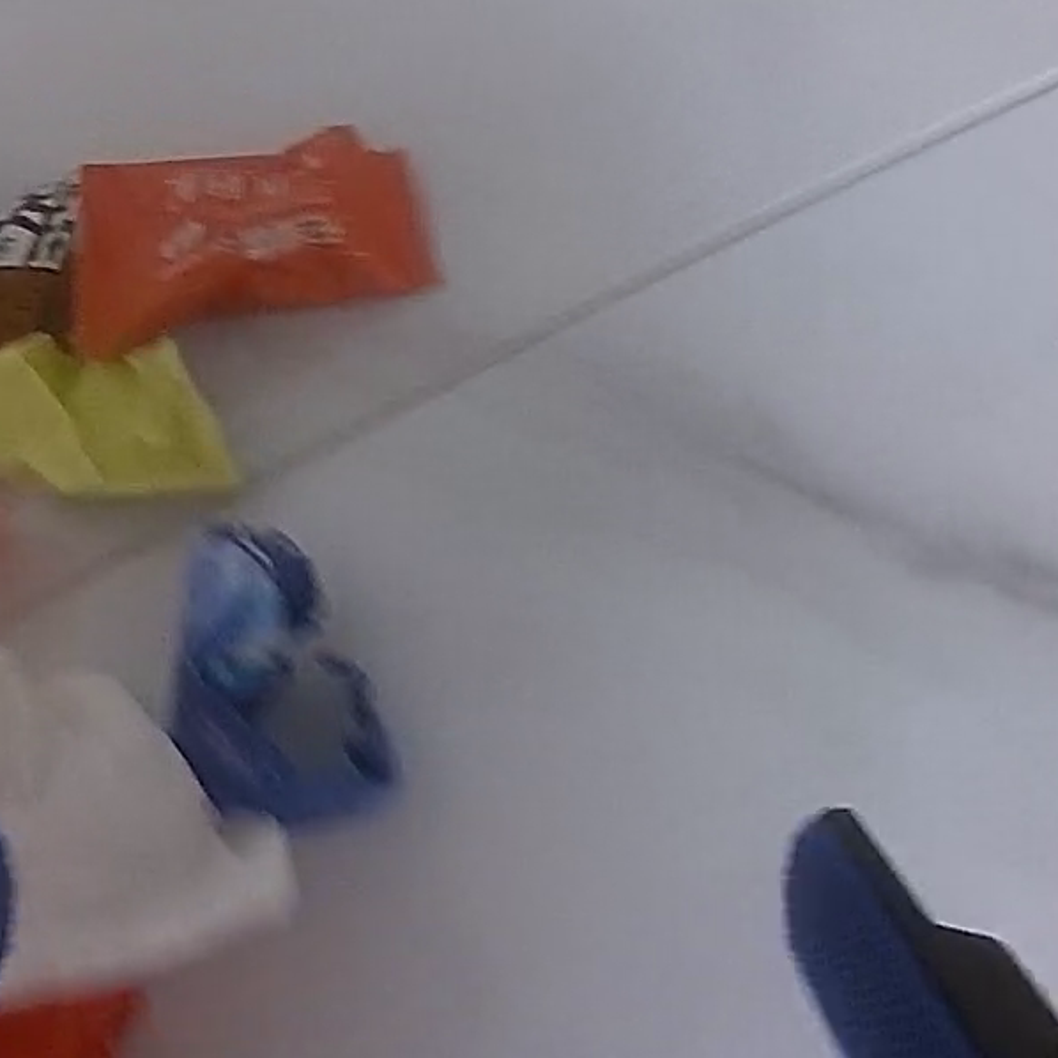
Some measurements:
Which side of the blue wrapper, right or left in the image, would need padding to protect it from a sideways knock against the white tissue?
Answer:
Left.
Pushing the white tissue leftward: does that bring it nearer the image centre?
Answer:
No.
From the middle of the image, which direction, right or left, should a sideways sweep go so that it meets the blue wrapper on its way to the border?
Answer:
Left.
